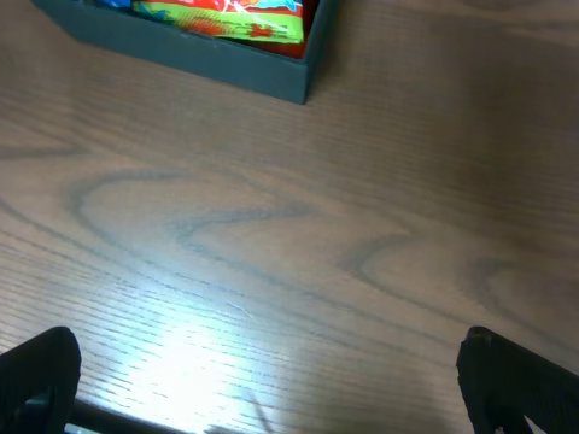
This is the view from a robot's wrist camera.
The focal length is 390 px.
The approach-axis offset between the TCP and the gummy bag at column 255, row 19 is 187 millimetres.
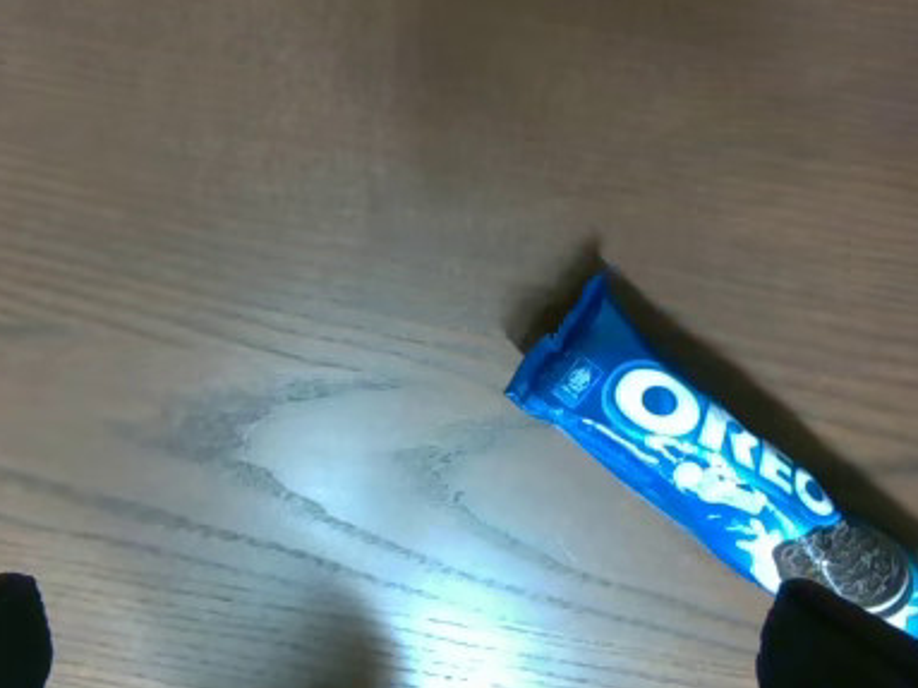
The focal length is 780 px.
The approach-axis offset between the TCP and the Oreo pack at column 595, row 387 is 162 millimetres.
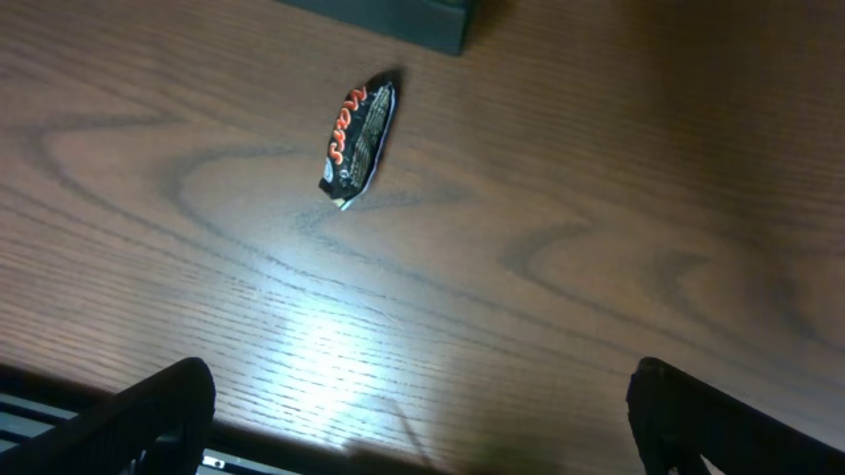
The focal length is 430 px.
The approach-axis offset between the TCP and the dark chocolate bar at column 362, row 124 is 180 millimetres.
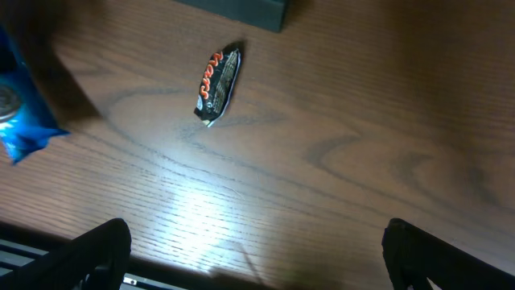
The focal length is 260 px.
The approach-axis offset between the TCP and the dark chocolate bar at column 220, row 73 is 180 millimetres.
